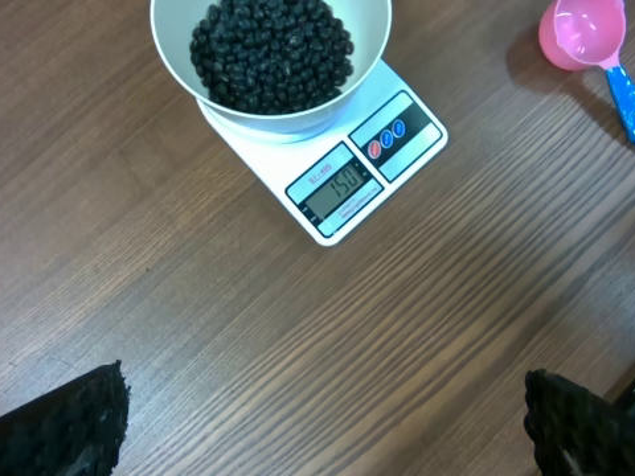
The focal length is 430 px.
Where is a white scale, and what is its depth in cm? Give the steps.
Position in the image: (332, 173)
Edges: (262, 180), (389, 67)
Size in the image = sqrt((389 - 262)**2 + (180 - 67)**2) = 170 px
Real size ~ 15.0 cm
Depth = focal length * real size / size in the image = 430 * 15.0 / 170 = 37.9 cm
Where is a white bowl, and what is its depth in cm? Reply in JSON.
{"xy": [363, 21], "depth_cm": 34.2}
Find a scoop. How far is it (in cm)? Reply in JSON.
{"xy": [582, 24], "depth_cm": 38.6}
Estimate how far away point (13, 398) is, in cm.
34.5
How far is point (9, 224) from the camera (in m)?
0.37
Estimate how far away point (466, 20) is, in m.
0.42
